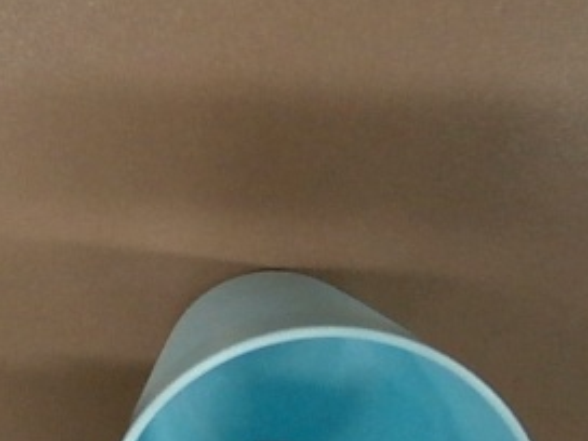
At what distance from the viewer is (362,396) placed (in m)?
0.226

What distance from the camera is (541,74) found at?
0.729 ft

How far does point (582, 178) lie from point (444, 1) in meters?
0.058

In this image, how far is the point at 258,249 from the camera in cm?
21.8

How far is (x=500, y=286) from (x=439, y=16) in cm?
7.2

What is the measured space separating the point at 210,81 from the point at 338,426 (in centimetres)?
9.6

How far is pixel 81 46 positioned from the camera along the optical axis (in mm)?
203

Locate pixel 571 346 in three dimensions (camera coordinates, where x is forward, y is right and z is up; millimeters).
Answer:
(235, 72, -33)

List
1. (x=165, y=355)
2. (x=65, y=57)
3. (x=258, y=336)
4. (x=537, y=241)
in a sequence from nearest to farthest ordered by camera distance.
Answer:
1. (x=258, y=336)
2. (x=165, y=355)
3. (x=65, y=57)
4. (x=537, y=241)

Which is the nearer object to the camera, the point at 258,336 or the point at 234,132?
the point at 258,336

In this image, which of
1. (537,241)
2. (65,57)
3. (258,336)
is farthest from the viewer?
(537,241)

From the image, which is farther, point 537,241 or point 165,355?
point 537,241

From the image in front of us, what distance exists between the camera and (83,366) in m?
0.216

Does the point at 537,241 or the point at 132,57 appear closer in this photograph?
the point at 132,57

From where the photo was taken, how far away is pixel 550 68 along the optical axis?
222mm

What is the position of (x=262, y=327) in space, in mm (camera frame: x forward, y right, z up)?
(153, -6, -19)

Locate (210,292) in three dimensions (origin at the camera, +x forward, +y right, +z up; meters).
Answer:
(0.211, -0.021, -0.018)

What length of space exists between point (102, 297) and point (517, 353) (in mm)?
111

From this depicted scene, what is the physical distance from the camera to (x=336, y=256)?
0.222m

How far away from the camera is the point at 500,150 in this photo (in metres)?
0.224

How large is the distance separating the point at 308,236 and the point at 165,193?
38mm

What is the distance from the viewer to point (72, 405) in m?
0.217
